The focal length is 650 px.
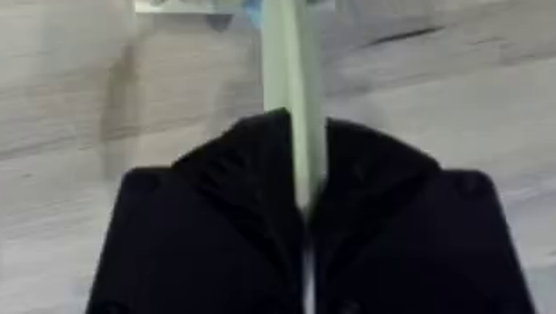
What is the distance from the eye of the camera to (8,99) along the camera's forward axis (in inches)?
15.57

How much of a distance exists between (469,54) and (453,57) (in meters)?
0.012

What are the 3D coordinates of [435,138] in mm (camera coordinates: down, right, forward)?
(-13, 109, 448)

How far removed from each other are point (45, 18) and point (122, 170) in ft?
0.340

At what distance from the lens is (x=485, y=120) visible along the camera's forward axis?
0.454 meters

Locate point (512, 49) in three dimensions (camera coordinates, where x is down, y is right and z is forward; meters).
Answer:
(-0.076, 0.166, 0.452)

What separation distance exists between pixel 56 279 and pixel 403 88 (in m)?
0.252

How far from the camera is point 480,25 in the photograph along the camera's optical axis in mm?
445

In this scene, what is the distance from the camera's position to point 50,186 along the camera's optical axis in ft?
1.331

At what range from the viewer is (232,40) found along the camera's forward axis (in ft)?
1.363

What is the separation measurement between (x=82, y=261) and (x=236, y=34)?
16.9 centimetres

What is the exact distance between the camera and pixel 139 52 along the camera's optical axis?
15.99 inches

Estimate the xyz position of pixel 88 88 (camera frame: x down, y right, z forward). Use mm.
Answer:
(-43, -116, 403)

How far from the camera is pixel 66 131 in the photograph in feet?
1.324

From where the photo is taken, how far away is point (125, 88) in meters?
0.407

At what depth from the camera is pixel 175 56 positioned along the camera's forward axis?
41.0 centimetres

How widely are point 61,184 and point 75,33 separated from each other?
0.305 ft
